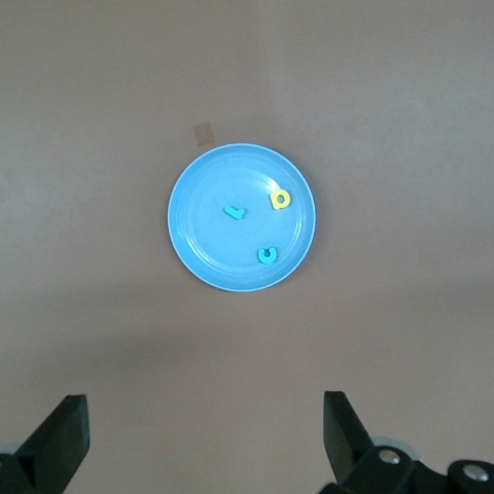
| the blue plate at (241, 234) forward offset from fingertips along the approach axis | 39.5cm |
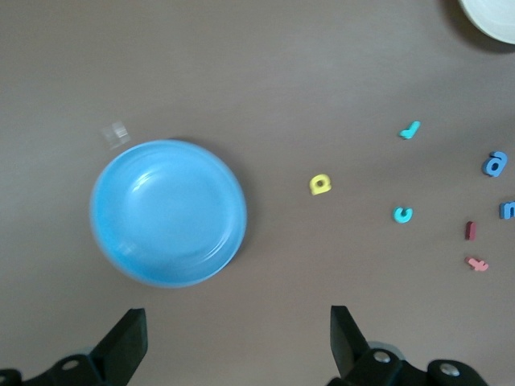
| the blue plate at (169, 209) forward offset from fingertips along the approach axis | 26.0cm |
